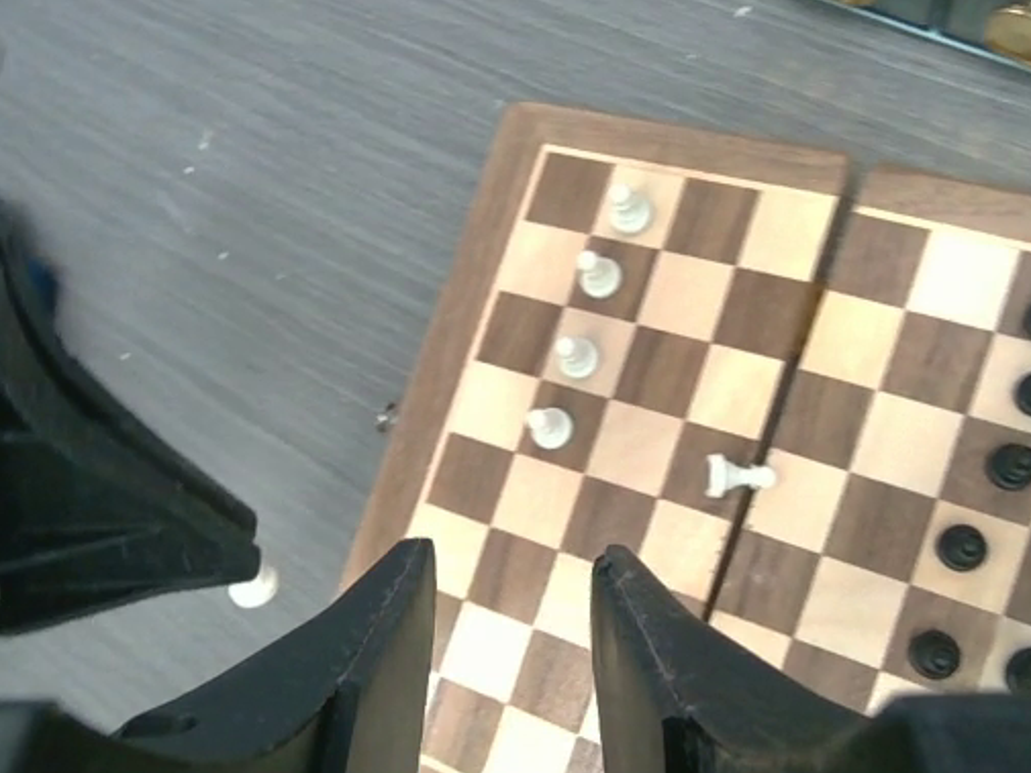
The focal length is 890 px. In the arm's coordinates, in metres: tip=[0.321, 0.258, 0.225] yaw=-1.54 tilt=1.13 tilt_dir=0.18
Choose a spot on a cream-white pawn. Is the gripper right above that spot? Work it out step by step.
Cream-white pawn: at (550, 423)
Spot straight below the gripper: (663, 615)
Offset right in the image ≈ -0.038 m
Offset up in the image ≈ 0.071 m
Image right, in the arm's axes = (cos(yaw), sin(yaw)) = (cos(-1.54), sin(-1.54)) = (0.031, -1.000)
Image up, in the arm's axes = (-sin(yaw), cos(yaw)) = (1.000, 0.031)
Move = offset right × image right + offset up × image up = -0.038 × (0.031, -1.000) + 0.071 × (1.000, 0.031) = (0.070, 0.040) m
Goal = tip + move = (0.321, 0.258) + (0.070, 0.040) = (0.391, 0.298) m
Distance to move = √(0.070² + 0.040²) = 0.081 m
Lined up (within 0.02 m)? 0.081 ≥ 0.02, so no
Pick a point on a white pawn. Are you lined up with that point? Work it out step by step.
White pawn: at (729, 476)
Spot straight below the gripper: (663, 615)
Offset right in the image ≈ 0.026 m
Offset up in the image ≈ 0.047 m
Image right, in the arm's axes = (cos(yaw), sin(yaw)) = (cos(-1.54), sin(-1.54)) = (0.031, -1.000)
Image up, in the arm's axes = (-sin(yaw), cos(yaw)) = (1.000, 0.031)
Move = offset right × image right + offset up × image up = 0.026 × (0.031, -1.000) + 0.047 × (1.000, 0.031) = (0.048, -0.025) m
Goal = tip + move = (0.321, 0.258) + (0.048, -0.025) = (0.369, 0.233) m
Distance to move = √(0.048² + (-0.025)²) = 0.054 m
Lined up (within 0.02 m)? 0.054 ≥ 0.02, so no
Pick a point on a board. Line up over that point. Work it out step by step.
Board: at (958, 249)
Spot straight below the gripper: (663, 615)
Offset right in the image ≈ 0.110 m
Offset up in the image ≈ 0.125 m
Image right, in the arm's axes = (cos(yaw), sin(yaw)) = (cos(-1.54), sin(-1.54)) = (0.031, -1.000)
Image up, in the arm's axes = (-sin(yaw), cos(yaw)) = (1.000, 0.031)
Move = offset right × image right + offset up × image up = 0.110 × (0.031, -1.000) + 0.125 × (1.000, 0.031) = (0.128, -0.106) m
Goal = tip + move = (0.321, 0.258) + (0.128, -0.106) = (0.449, 0.152) m
Distance to move = √(0.128² + (-0.106)²) = 0.166 m
Already lined up (within 0.02 m)? 0.166 ≥ 0.02, so no
